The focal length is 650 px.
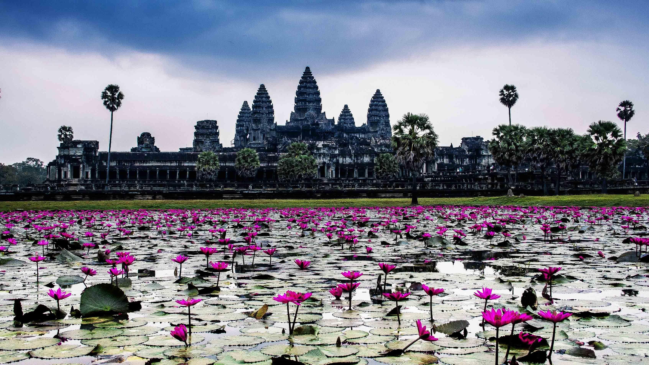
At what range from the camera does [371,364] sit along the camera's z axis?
13.3ft

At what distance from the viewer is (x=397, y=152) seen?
141ft

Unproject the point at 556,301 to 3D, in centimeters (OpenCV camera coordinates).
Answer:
(212, 109, 590)

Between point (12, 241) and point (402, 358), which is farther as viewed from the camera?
point (12, 241)

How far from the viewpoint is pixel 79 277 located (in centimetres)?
680

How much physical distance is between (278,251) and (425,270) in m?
3.33

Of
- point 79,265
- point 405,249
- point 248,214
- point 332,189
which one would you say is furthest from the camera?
point 332,189

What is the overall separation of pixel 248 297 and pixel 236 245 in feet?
16.5

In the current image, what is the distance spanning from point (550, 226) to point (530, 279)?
9032 millimetres

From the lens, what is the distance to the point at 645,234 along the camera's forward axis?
13625 mm

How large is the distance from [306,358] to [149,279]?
158 inches

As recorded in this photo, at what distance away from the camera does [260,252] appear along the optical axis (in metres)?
10.7

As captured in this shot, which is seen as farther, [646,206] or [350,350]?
[646,206]

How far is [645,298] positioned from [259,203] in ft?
105

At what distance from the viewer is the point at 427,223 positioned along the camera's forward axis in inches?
749

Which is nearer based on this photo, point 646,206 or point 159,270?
point 159,270

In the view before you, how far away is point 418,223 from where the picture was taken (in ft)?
61.3

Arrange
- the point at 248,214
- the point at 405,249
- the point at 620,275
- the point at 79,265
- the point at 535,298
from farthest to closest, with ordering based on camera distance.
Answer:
the point at 248,214 > the point at 405,249 > the point at 79,265 > the point at 620,275 > the point at 535,298

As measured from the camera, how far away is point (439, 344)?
14.5 ft

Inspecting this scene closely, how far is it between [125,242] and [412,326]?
8598 millimetres

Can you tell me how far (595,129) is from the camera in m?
52.1

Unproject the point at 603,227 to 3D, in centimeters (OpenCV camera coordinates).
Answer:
(695, 112, 1609)

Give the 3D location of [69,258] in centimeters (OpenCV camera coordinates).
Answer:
(-343, 102, 870)
